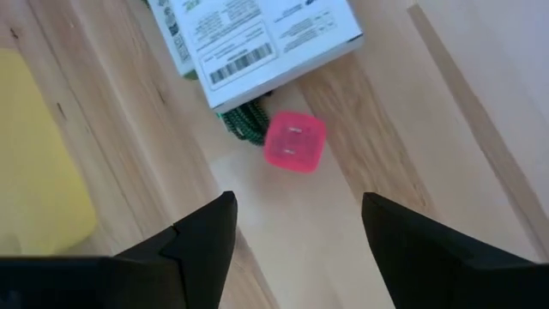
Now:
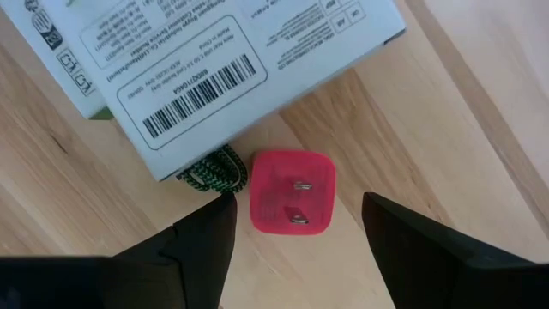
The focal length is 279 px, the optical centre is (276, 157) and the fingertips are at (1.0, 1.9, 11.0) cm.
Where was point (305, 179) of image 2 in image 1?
[305, 132]
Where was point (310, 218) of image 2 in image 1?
[305, 159]
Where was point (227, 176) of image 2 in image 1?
[258, 130]
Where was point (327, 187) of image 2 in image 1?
[319, 140]
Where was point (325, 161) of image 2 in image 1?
[321, 124]
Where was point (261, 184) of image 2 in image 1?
[275, 132]
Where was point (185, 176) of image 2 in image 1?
[229, 122]
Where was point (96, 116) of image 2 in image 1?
[187, 75]
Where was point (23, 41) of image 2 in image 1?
[159, 31]
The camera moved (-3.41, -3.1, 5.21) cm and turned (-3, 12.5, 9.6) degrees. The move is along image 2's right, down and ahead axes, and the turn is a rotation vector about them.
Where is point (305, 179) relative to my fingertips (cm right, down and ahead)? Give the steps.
Same point in image 1: (305, 132)
Lens distortion: small
Corrected for the turn = (305, 132) rotated by (3, -12.5, -9.6) degrees = (238, 118)
Shift in x = 238 - 305 = -67 px
Pixels from centre = 238 - 276 = -38 px
Depth = (focal length * move right - pixels from centre * move ahead) / shift = (279 * (-3.41) - (-38) * 5.21) / (-67) = (-951.39 - (-197.98)) / (-67) = -753.41 / (-67) = 11.2 cm
Right of the camera = (x - centre x) * depth / focal length = (305 - 276) * 11.2 / 279 = 1.2 cm
Down from the camera = (y - centre y) * depth / focal length = (179 - 157) * 11.2 / 279 = 0.9 cm
From the fingertips = (right, down, depth) - fingertips = (1.2, 0.9, 11.2) - (1.0, 1.9, 11.0) = (0.2, -1.0, 0.2) cm
Would the fingertips close on that exact spot? maybe
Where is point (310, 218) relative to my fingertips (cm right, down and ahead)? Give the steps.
Same point in image 1: (305, 159)
Lens distortion: small
Corrected for the turn = (305, 159) rotated by (3, -12.5, -9.6) degrees = (243, 145)
Shift in y = 145 - 218 = -73 px
Pixels from centre = 145 - 157 = -12 px
Depth = (focal length * move down - pixels from centre * move ahead) / shift = (279 * (-3.1) - (-12) * 5.21) / (-73) = (-864.9 - (-62.52)) / (-73) = -802.38 / (-73) = 11.0 cm
Right of the camera = (x - centre x) * depth / focal length = (310 - 276) * 11.0 / 279 = 1.3 cm
Down from the camera = (y - centre y) * depth / focal length = (218 - 157) * 11.0 / 279 = 2.4 cm
From the fingertips = (right, down, depth) - fingertips = (1.3, 2.4, 11.0) - (1.0, 1.9, 11.0) = (0.3, 0.5, 0.0) cm
Would the fingertips close on that exact spot? yes
